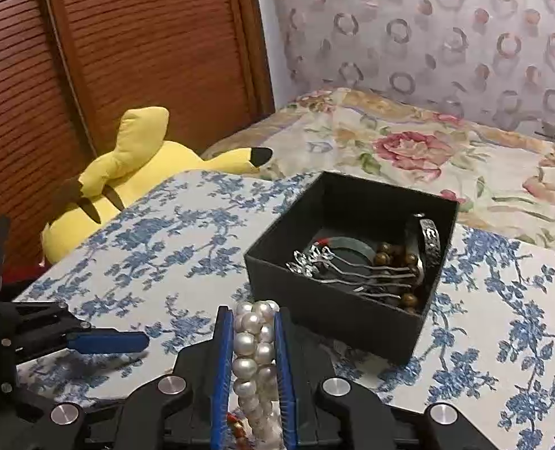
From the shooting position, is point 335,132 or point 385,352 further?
point 335,132

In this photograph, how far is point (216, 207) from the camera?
401 millimetres

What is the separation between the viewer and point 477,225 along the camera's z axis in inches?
28.32

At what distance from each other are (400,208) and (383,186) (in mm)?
24

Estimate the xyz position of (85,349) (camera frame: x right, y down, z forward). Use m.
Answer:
(-0.133, 0.087, 0.206)

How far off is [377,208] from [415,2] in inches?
73.49

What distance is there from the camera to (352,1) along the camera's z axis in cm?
171.5

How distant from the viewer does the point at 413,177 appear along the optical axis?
916 millimetres

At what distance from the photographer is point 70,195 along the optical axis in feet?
1.881

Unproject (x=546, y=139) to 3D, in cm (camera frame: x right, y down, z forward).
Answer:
(157.4, -50.4, 153.7)

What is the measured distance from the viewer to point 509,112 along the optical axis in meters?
1.594

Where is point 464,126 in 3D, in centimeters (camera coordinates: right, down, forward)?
(70.7, -37.0, 114.3)

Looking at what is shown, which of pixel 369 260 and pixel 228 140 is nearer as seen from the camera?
pixel 369 260

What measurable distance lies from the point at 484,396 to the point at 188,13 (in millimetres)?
1206

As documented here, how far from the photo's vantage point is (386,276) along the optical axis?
0.835 ft

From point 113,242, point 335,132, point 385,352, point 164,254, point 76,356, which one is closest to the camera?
point 385,352

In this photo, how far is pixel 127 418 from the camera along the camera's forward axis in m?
0.063

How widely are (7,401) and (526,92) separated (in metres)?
2.201

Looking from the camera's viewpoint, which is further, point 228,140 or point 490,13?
point 490,13

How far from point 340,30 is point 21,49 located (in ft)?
5.900

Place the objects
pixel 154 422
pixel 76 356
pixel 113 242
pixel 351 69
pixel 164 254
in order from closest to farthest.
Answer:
pixel 154 422, pixel 76 356, pixel 164 254, pixel 113 242, pixel 351 69

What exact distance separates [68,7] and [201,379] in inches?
36.95

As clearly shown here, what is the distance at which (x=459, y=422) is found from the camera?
63mm
